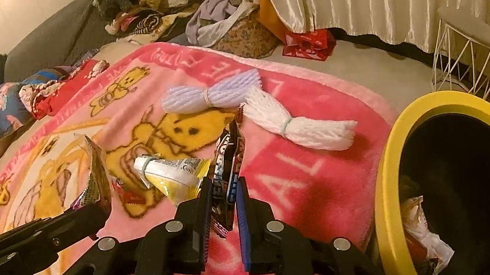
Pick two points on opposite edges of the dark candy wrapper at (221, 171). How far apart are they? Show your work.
Real size ~ 1.4 cm
Endpoints: (213, 170), (238, 174)
Size in pixels = sqrt((238 - 213)**2 + (174 - 170)**2) = 25 px
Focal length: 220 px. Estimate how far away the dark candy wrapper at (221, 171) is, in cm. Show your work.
Depth = focal length * real size / size in pixels = 220 * 1.4 / 25 = 12.3 cm
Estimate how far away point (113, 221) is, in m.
0.220
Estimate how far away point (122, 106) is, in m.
0.455
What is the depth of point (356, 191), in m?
0.174
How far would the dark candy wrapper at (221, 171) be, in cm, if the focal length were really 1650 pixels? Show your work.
Depth = focal length * real size / size in pixels = 1650 * 1.4 / 25 = 92.4 cm
